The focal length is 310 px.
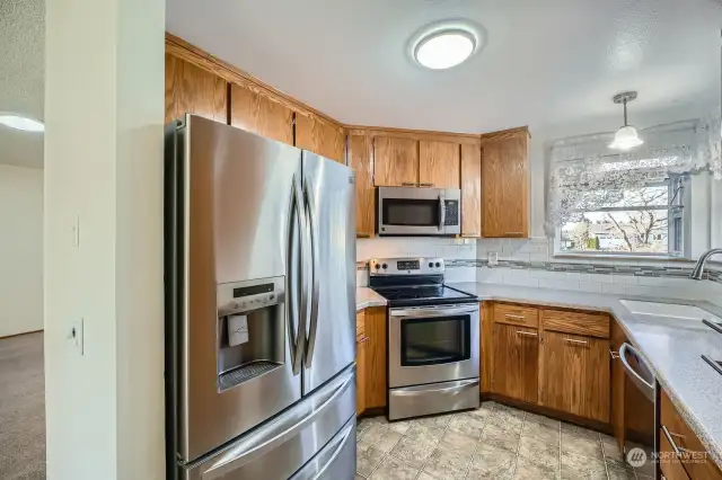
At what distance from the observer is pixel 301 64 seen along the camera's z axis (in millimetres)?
1609

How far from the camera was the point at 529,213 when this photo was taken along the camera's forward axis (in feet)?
9.01

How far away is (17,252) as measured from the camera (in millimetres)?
4656

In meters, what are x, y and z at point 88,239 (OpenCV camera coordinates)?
(-0.83, 0.00, 0.95)

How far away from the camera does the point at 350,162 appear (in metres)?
2.52

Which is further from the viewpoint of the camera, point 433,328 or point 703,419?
point 433,328

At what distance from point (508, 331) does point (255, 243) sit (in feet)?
6.89

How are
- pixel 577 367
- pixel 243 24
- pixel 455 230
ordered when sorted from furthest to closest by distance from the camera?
1. pixel 455 230
2. pixel 577 367
3. pixel 243 24

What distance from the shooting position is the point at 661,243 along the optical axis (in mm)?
2344

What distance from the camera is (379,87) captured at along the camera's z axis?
73.7 inches

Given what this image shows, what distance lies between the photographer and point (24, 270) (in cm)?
472

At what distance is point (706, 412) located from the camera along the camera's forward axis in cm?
83

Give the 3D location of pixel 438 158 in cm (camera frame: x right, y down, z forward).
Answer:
(68, -72, 272)

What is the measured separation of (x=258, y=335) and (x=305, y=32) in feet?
4.22

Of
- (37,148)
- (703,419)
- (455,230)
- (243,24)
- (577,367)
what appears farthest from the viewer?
(37,148)

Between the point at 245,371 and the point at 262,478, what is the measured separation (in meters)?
0.38

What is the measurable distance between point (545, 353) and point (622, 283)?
0.89m

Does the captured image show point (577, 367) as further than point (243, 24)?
Yes

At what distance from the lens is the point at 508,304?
7.81 ft

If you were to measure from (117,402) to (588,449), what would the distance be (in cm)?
251

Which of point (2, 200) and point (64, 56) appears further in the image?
point (2, 200)

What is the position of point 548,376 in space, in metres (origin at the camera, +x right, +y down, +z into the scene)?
(1.35, 0.99, 2.23)

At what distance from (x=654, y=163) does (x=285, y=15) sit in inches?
106
